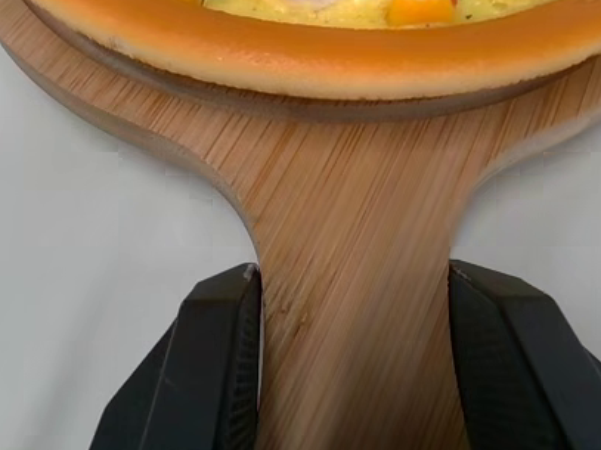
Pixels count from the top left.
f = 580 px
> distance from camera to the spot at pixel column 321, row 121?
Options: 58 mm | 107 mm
107 mm
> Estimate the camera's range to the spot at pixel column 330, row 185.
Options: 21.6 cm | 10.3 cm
10.3 cm
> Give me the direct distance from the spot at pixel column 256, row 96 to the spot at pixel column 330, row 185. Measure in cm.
2.1 cm.
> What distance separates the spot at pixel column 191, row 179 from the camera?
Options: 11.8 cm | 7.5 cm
11.8 cm
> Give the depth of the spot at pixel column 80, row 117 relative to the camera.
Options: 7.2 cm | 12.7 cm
12.7 cm
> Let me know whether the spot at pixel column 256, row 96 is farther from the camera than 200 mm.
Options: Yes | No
No
